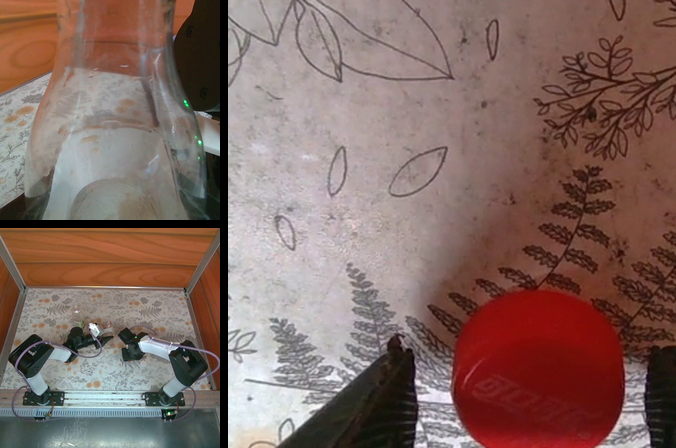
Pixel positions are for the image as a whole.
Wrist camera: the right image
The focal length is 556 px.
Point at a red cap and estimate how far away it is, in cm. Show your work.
Pixel: (537, 377)
Opposite edges: (453, 376), (624, 376)
Size in pixels = 624 - 453 = 171 px
Actual size: about 2.9 cm
Distance from the camera = focal length * actual size / size in pixels = 556 * 2.9 / 171 = 9.4 cm
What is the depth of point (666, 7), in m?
0.080
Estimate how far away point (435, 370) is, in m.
0.104
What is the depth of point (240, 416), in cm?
11.0
